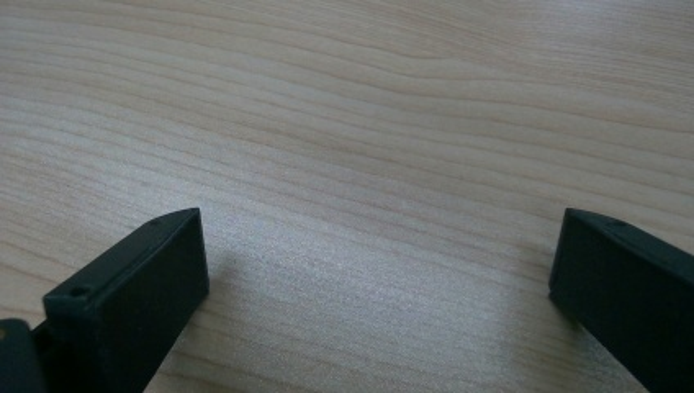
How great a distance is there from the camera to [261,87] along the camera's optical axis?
130mm

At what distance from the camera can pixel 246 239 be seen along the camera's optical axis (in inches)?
4.12

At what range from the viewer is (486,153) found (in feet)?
0.384

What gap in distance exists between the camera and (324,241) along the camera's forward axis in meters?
0.104

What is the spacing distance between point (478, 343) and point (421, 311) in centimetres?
1.6

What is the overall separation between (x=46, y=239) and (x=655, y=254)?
0.149 metres

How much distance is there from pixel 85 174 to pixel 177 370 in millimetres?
71

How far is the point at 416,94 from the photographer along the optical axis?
12.8 centimetres

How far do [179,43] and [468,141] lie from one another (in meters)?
0.117

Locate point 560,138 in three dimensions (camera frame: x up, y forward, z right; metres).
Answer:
(0.019, 0.119, 0.072)

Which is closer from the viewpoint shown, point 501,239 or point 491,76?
point 501,239

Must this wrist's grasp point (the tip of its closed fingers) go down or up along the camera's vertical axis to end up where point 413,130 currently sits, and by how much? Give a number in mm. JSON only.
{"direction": "up", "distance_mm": 29}

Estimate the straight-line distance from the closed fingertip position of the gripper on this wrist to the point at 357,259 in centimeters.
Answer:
1.6

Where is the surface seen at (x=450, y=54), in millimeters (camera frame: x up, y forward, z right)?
(54, 136, 40)

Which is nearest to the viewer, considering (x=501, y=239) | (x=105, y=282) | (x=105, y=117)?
(x=105, y=282)

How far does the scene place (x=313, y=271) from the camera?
0.330ft

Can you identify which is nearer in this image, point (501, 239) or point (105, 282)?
point (105, 282)

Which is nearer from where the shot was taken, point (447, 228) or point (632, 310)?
point (632, 310)

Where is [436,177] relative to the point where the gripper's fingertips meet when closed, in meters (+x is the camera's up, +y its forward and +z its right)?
(0.012, 0.001, 0.020)

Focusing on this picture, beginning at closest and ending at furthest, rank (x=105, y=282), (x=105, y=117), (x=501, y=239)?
(x=105, y=282)
(x=501, y=239)
(x=105, y=117)

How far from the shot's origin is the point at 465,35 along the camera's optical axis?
0.461 ft

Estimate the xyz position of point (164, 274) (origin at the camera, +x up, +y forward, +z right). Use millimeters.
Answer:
(-15, 68, -35)

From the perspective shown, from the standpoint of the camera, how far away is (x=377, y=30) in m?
0.142

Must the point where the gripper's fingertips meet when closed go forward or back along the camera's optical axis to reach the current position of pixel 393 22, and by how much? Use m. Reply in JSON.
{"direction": "forward", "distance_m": 0.032}

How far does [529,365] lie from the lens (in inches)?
3.54

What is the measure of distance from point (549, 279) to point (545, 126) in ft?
0.175

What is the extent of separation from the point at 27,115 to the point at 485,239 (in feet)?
0.525
